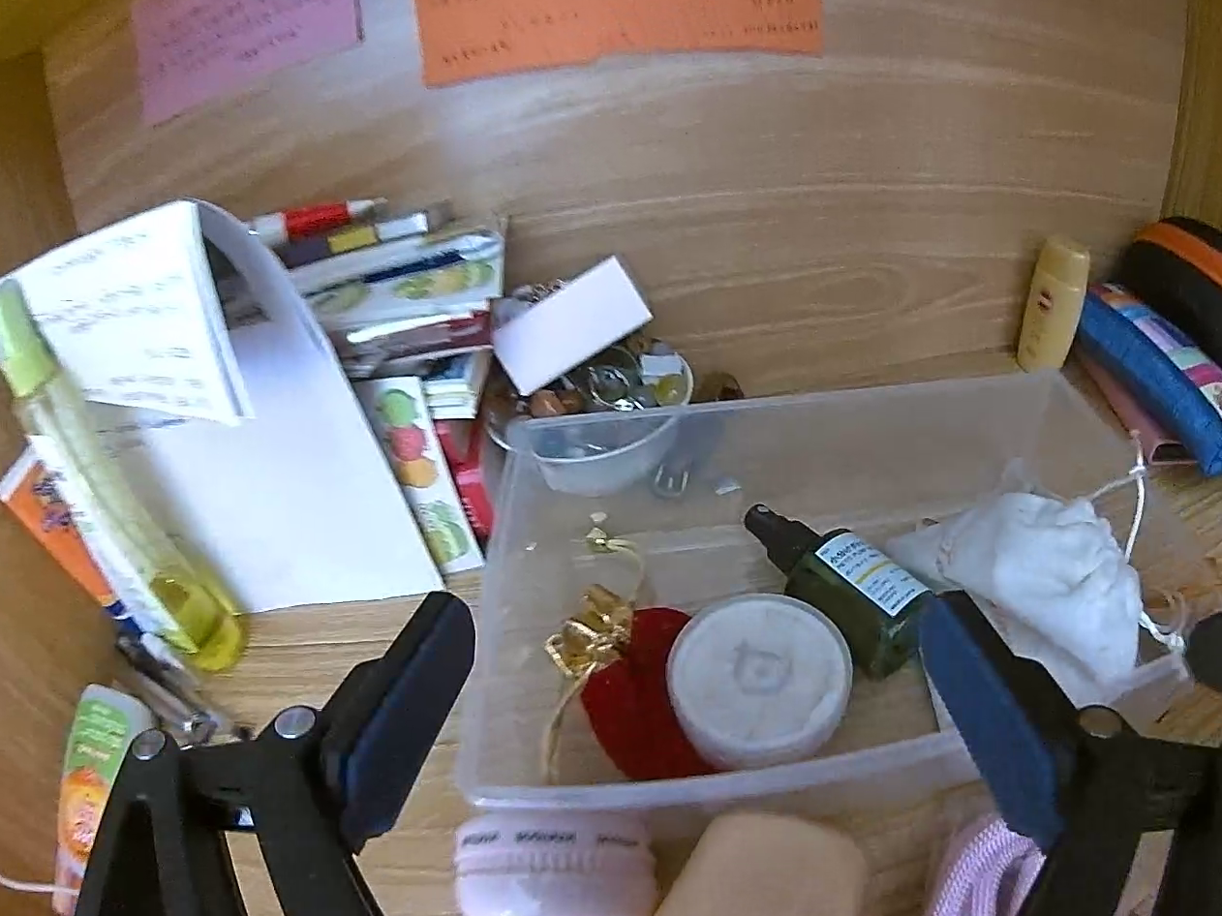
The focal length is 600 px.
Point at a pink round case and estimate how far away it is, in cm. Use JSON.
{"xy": [555, 875], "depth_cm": 12.1}
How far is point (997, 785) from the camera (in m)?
0.07
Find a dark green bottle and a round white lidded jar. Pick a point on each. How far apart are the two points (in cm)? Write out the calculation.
Dark green bottle: at (845, 585), depth ~ 20.8 cm
Round white lidded jar: at (758, 677), depth ~ 19.1 cm
Difference across the image ~ 4.3 cm
Depth difference = 20.8 - 19.1 = 1.7 cm
Distance = sqrt(difference across the image**2 + depth difference**2) = sqrt(4.3**2 + 1.7**2) = 4.6 cm
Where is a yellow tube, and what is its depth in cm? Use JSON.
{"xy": [1053, 304], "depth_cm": 34.4}
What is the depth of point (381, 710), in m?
0.07
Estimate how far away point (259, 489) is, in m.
0.21
